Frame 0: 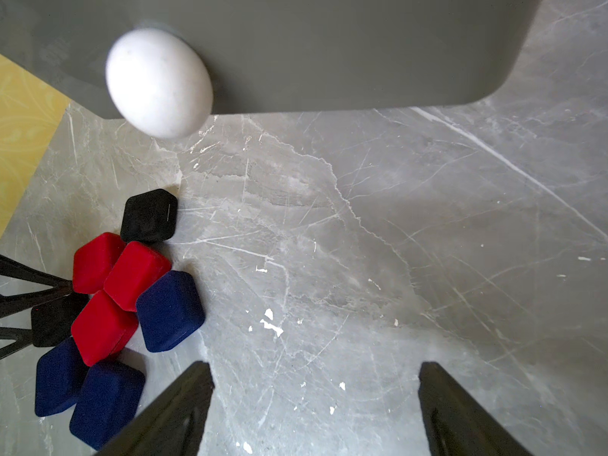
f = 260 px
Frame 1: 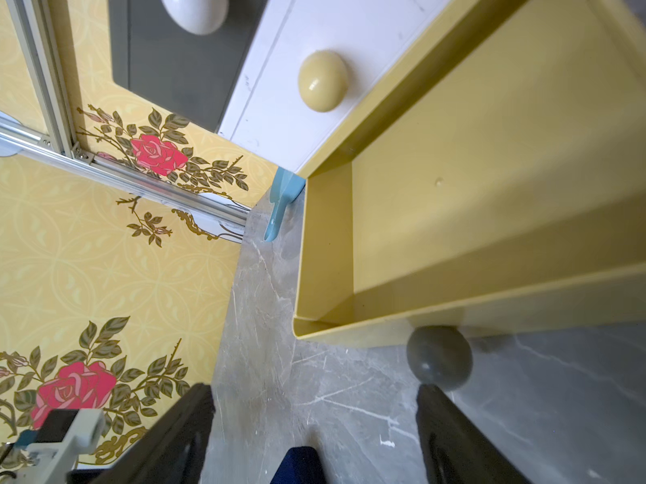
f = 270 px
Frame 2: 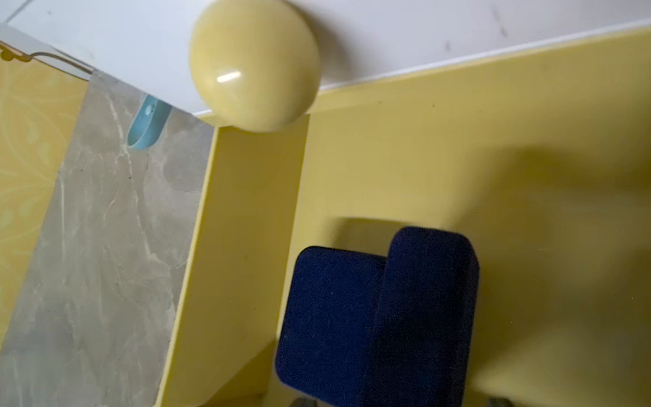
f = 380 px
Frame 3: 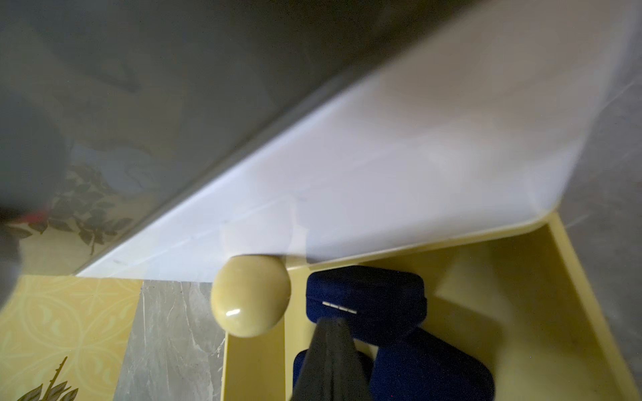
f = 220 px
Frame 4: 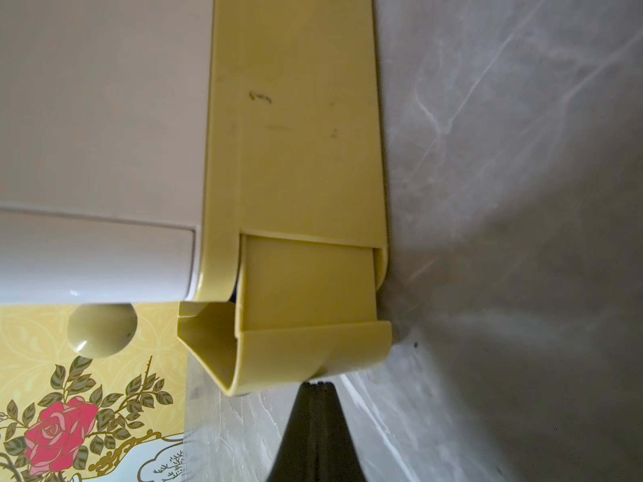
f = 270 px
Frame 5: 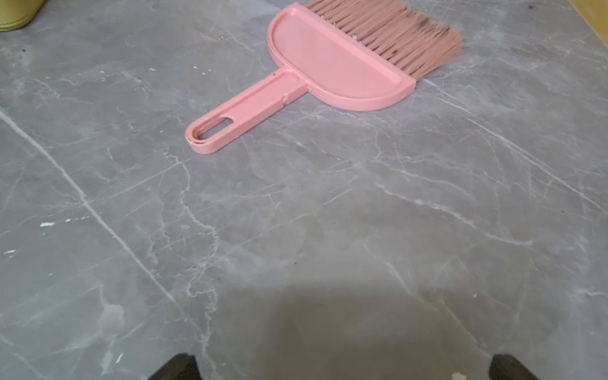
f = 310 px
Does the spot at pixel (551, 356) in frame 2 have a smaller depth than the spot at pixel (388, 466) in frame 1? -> yes
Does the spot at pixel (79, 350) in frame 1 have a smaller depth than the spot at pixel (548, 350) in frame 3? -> no
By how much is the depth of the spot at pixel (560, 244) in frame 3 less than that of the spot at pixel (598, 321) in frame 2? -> 3.9 cm
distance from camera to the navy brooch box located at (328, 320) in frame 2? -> 16.0 cm
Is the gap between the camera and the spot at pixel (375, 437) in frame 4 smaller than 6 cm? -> no
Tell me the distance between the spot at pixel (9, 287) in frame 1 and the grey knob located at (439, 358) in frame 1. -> 71.8 cm
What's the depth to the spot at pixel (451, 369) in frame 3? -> 10.6 cm
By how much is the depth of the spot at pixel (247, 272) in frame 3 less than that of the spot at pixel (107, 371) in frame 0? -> 16.5 cm
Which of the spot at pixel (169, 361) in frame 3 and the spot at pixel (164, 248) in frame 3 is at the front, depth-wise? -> the spot at pixel (164, 248) in frame 3
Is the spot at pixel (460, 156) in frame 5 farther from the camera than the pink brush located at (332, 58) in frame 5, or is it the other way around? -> the pink brush located at (332, 58) in frame 5
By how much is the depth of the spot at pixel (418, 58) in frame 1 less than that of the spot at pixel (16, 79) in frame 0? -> 32.5 cm
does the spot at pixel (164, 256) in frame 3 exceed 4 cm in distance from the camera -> yes
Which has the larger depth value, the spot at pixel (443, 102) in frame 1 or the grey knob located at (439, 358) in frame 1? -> the spot at pixel (443, 102) in frame 1
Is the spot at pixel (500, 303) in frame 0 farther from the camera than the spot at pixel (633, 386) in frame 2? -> yes
